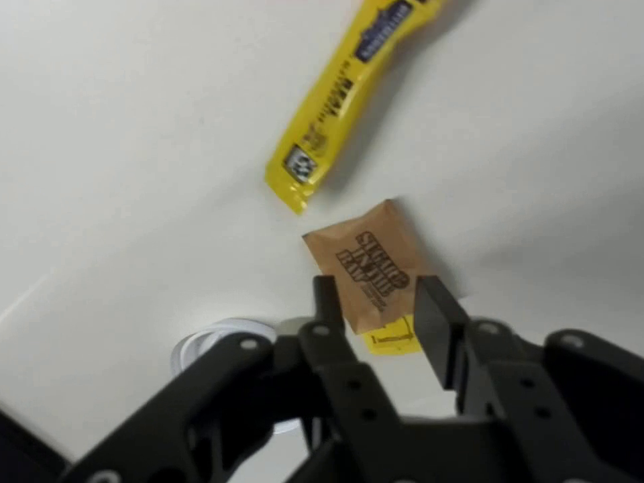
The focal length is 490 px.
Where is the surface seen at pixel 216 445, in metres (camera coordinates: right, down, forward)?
(-0.022, 0.042, 0.099)

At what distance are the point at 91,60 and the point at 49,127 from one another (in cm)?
4.7

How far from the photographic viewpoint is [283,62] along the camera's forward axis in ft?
0.669

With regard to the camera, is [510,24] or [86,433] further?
[86,433]

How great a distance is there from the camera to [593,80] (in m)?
0.189

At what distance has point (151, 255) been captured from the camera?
10.88 inches

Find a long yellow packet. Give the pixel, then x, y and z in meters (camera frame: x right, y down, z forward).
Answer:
(344,110), at (0.009, -0.052, 0.198)

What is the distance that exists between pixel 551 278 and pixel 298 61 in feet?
0.502

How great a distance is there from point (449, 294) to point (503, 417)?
6.2 centimetres

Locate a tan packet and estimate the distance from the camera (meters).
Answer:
(366, 255), 0.232 meters

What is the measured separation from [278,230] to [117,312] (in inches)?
5.31

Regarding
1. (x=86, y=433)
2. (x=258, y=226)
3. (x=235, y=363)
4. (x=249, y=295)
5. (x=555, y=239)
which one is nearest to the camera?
(x=235, y=363)

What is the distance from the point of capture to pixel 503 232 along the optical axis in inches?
9.05

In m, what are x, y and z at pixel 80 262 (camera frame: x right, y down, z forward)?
(-0.146, 0.013, 0.289)

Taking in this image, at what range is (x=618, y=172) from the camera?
0.207m

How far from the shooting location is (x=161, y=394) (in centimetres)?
9.9

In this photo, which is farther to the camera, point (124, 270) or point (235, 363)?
point (124, 270)

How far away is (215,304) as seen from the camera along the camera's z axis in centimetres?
28.8

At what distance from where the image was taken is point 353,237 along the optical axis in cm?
23.1
